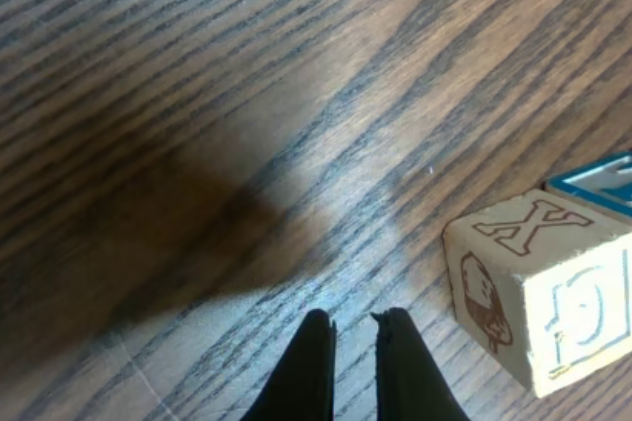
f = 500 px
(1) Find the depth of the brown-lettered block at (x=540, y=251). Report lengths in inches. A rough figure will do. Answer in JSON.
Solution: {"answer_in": 4}
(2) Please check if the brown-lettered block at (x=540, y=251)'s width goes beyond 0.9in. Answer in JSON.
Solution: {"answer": true}
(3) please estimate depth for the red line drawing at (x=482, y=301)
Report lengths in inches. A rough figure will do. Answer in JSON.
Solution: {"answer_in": 4}
